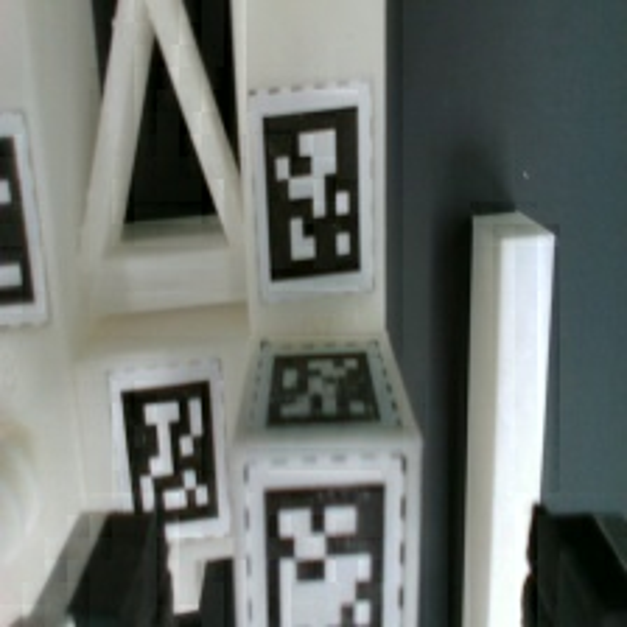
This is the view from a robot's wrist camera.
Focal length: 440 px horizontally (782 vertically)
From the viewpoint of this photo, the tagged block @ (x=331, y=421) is 81 millimetres away.
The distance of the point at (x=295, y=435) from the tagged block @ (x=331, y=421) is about 7 millimetres.
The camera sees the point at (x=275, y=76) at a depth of 95 millimetres.
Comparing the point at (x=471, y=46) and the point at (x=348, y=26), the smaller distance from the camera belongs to the point at (x=348, y=26).
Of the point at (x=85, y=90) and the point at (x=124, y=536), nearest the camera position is the point at (x=124, y=536).
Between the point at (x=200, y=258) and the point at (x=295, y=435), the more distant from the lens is the point at (x=200, y=258).
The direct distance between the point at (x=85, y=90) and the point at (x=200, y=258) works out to 41 millimetres.
